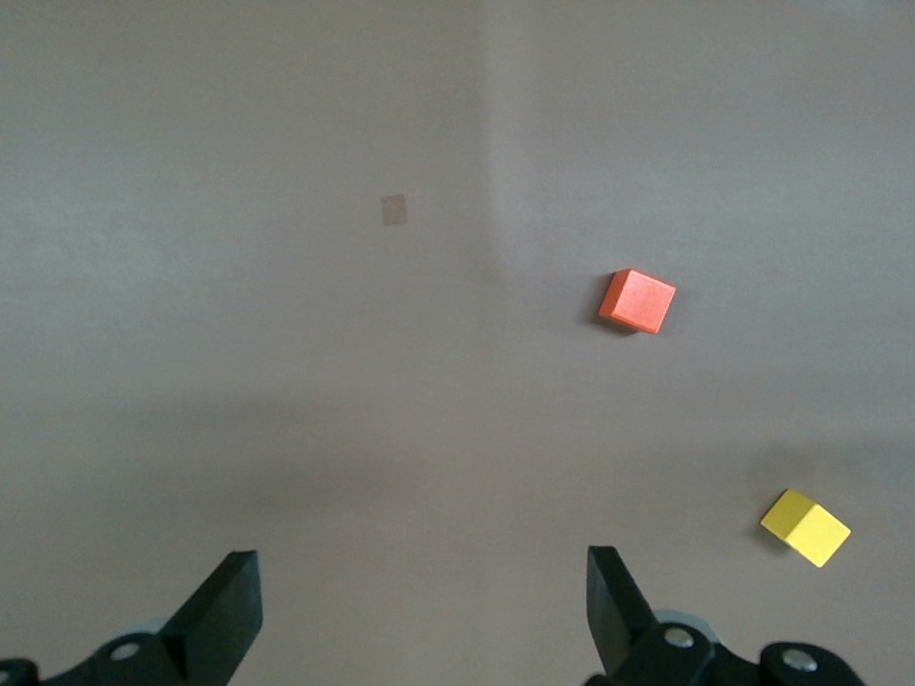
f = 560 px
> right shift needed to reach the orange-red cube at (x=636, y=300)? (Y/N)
Y
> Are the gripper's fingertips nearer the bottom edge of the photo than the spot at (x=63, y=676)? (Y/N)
N.
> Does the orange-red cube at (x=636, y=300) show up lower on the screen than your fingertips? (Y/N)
N.
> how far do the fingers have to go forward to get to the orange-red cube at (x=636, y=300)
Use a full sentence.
Measured along the approach axis, the fingertips are short of the orange-red cube at (x=636, y=300) by 372 mm.
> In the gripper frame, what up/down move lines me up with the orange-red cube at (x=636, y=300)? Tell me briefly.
The gripper should go 76 mm up.
